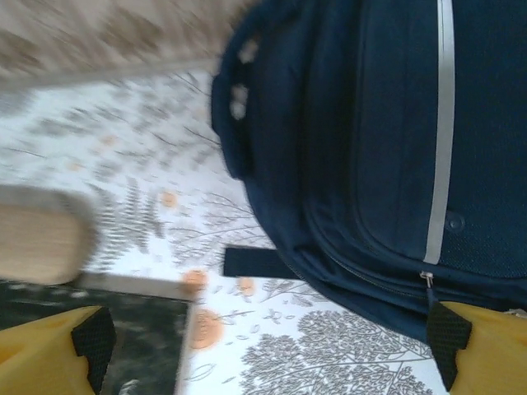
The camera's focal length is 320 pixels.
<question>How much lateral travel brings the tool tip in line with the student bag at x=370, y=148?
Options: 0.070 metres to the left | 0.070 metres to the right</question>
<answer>0.070 metres to the right</answer>
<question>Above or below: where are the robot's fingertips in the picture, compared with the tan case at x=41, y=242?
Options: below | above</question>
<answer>below</answer>
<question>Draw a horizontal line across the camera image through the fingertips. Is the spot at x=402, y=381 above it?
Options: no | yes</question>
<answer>no</answer>
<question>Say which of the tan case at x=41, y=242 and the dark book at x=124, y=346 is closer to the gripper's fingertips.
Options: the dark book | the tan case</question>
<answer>the dark book</answer>
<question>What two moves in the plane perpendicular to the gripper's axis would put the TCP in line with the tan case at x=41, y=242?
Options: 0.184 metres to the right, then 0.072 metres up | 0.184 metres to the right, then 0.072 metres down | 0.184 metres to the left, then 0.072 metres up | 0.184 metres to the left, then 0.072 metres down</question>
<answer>0.184 metres to the left, then 0.072 metres down</answer>
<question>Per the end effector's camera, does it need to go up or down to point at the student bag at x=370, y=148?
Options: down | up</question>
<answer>up</answer>
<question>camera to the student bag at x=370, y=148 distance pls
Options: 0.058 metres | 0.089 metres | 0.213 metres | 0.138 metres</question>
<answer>0.213 metres</answer>
